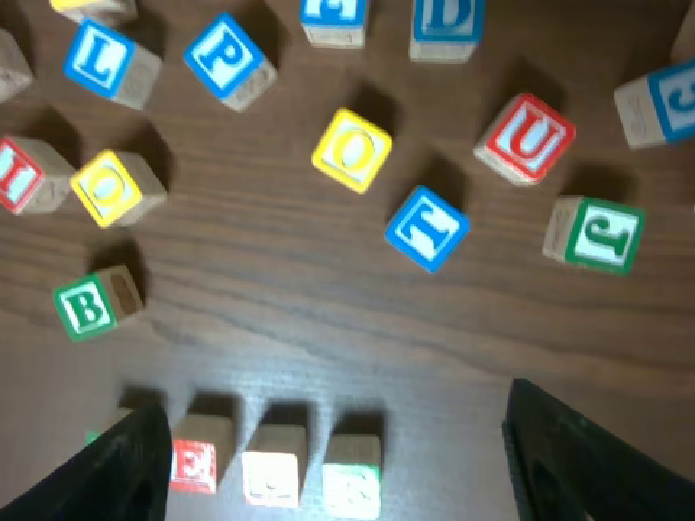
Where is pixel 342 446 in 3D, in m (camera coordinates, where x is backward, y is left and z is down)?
(-0.261, 0.003, 0.103)

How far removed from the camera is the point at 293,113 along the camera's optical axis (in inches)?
9.85

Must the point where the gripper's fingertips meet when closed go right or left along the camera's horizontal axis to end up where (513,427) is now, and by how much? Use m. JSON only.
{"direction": "right", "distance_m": 0.036}

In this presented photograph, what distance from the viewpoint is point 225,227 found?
0.261 m

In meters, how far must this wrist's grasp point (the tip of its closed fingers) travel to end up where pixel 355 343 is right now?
0.171

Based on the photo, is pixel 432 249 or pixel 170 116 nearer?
pixel 432 249

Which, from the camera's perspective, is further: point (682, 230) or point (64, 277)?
point (64, 277)

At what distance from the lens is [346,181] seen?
0.732 feet

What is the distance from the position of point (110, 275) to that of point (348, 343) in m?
0.136

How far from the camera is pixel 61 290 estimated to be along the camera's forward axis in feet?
0.795

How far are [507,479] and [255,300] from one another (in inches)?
6.91

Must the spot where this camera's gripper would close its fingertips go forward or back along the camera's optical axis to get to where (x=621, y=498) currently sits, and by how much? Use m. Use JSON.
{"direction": "back", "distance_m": 0.035}

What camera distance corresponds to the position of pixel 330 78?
246 mm

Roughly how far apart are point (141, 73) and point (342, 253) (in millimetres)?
141

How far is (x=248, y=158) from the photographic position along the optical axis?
0.837 feet

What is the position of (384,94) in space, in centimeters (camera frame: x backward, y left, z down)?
(-24.6, -1.9, -8.6)

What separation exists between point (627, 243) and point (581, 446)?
18.0cm

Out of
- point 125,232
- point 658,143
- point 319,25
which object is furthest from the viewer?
point 125,232

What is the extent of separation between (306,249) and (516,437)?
0.599 ft

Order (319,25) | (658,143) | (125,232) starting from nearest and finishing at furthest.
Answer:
(319,25) < (658,143) < (125,232)

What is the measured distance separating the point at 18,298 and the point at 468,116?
0.930 feet

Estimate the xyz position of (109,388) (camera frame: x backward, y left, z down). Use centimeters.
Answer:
(-28.1, 14.6, 7.9)

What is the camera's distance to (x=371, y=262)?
25.8 centimetres

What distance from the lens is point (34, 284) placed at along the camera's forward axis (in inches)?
10.81

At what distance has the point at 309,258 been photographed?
26.0 cm

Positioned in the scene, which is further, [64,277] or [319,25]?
[64,277]

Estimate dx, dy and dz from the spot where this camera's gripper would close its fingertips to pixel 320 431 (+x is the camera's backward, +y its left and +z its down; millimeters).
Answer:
(-180, 11, 66)
